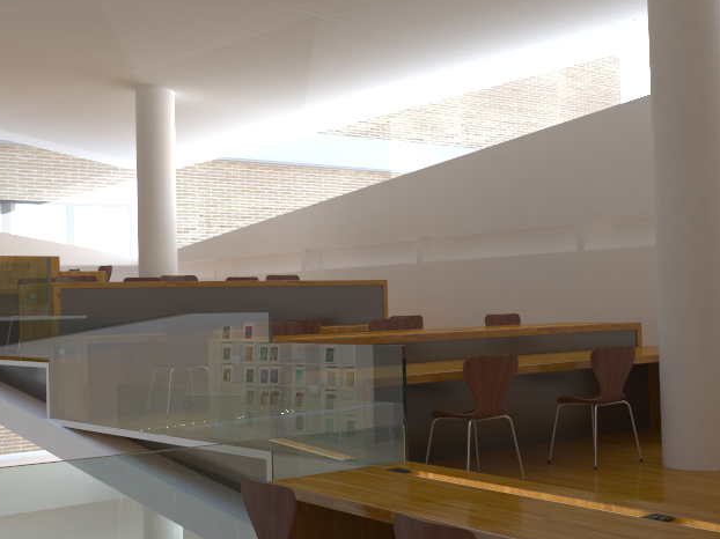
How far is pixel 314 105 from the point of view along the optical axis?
1179 cm

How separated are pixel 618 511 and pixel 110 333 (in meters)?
4.39

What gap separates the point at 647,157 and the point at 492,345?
2.51 metres

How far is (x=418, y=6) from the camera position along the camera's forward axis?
27.0 feet

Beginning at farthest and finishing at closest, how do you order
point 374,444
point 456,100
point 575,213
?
1. point 456,100
2. point 575,213
3. point 374,444

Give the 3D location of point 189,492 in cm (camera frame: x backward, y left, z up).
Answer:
(-429, 71, -92)

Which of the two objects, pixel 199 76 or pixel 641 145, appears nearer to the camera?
pixel 641 145

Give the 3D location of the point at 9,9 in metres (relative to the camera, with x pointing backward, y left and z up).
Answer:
(-9.15, 3.06, 2.28)

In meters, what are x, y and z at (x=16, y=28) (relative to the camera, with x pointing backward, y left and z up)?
(-9.77, 3.20, 2.26)

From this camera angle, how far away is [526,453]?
644cm

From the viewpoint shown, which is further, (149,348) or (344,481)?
(149,348)

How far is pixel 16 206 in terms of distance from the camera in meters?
15.0

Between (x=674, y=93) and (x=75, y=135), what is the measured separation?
1063cm

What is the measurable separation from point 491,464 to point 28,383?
4.42 meters

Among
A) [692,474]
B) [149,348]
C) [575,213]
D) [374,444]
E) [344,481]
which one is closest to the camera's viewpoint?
[344,481]

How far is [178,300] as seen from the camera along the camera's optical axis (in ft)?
27.9

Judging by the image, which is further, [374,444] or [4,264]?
[4,264]

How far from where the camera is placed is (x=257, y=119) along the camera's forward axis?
41.7 ft

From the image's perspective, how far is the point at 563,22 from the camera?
27.7 ft

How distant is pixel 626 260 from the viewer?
27.5 ft

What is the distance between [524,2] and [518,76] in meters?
1.58

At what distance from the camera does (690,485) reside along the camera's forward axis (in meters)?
5.20

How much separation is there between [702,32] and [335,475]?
3249 mm
